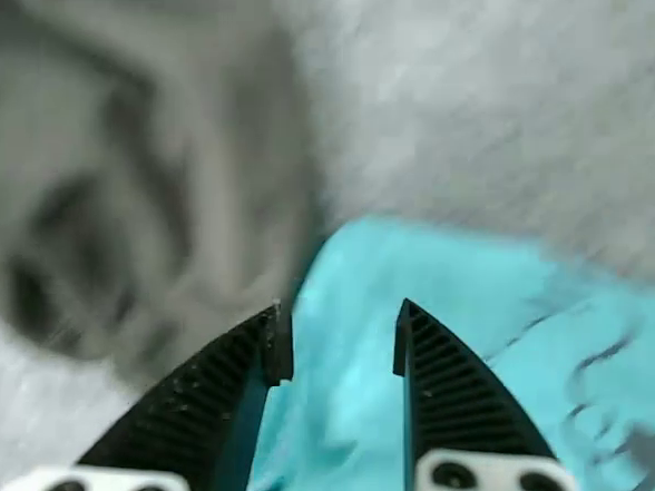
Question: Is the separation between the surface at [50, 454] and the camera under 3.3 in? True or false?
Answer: false

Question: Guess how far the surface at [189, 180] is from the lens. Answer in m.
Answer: approximately 0.178 m

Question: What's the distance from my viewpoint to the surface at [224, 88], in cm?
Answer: approximately 16.5 cm

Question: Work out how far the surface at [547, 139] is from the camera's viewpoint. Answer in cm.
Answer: approximately 16.3 cm

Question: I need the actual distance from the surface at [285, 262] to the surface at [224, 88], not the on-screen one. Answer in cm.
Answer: approximately 6.4 cm

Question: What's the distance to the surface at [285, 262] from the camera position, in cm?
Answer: approximately 18.6 cm

